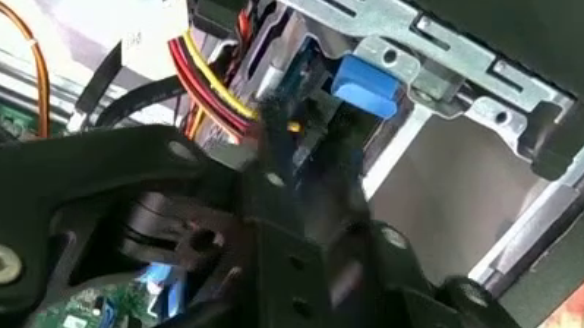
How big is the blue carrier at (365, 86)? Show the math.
Real size: about 1.8 cm
Edge pixels: (334, 71), (399, 102)
Size in the image = sqrt((399 - 334)^2 + (102 - 71)^2) = 72 px
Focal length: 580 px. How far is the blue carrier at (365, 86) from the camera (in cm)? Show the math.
Distance = focal length * real size / size in the image = 580 * 1.8 / 72 = 14.5 cm
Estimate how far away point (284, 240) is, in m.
0.10
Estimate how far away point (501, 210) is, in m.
0.19
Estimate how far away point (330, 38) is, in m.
0.14
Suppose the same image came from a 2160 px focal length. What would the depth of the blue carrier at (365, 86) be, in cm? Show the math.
Distance = focal length * real size / size in the image = 2160 * 1.8 / 72 = 54.0 cm
